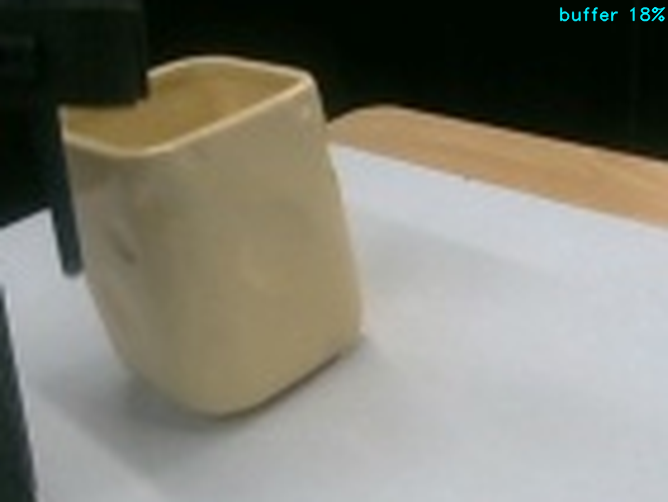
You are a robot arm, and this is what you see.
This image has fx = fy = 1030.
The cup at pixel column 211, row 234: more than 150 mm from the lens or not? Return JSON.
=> {"value": true}
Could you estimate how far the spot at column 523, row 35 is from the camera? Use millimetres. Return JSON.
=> {"value_mm": 1482}
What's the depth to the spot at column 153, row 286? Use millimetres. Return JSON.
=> {"value_mm": 363}
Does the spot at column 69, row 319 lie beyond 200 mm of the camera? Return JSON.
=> {"value": true}
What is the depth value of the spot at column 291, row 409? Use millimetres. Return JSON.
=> {"value_mm": 390}
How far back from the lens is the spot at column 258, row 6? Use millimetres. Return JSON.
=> {"value_mm": 1147}
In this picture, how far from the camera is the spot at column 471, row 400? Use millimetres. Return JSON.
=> {"value_mm": 372}
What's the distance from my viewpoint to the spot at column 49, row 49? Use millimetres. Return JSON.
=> {"value_mm": 245}
